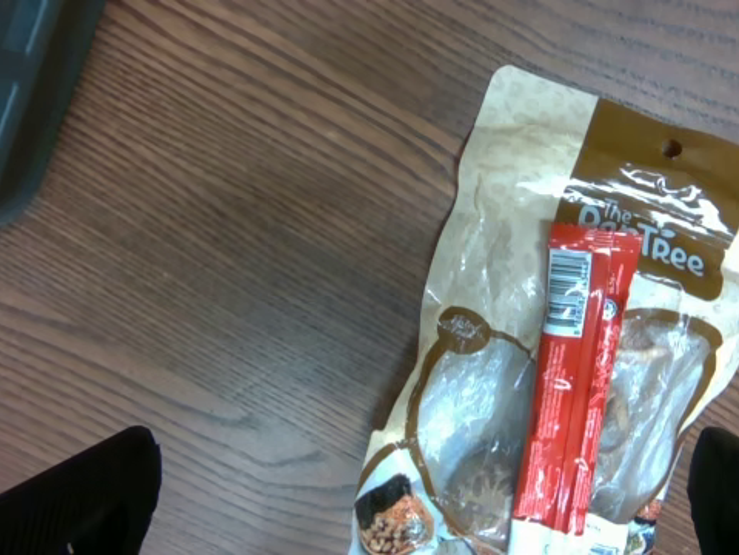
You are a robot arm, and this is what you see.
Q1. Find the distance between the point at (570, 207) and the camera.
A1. 18.9 centimeters from the camera.

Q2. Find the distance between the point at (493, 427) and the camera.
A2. 21.7 centimeters from the camera.

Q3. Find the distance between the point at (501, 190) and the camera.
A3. 19.6 centimeters from the camera.

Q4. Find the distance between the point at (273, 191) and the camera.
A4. 22.6 centimeters from the camera.

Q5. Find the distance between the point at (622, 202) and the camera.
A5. 18.7 centimeters from the camera.

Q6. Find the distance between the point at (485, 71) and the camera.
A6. 20.2 centimeters from the camera.

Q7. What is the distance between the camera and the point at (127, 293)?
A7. It's 24.7 centimeters away.

